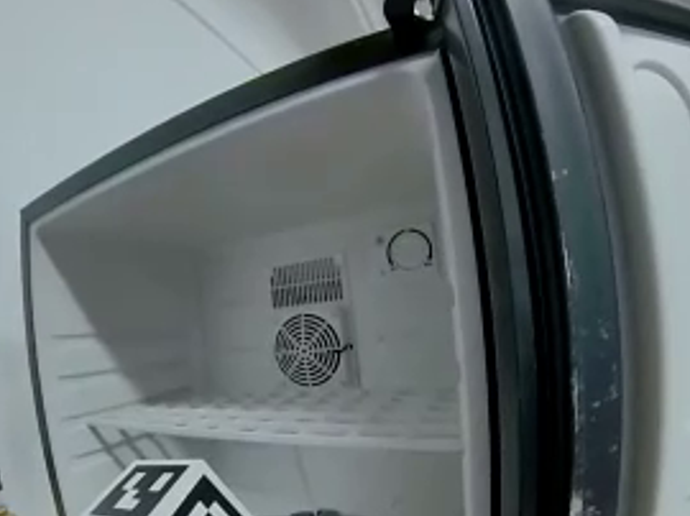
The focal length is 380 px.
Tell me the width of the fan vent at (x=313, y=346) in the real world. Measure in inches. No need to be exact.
3 inches
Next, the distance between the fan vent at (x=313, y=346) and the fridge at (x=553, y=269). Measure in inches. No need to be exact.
12 inches
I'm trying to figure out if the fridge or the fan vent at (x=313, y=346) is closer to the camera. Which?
the fridge
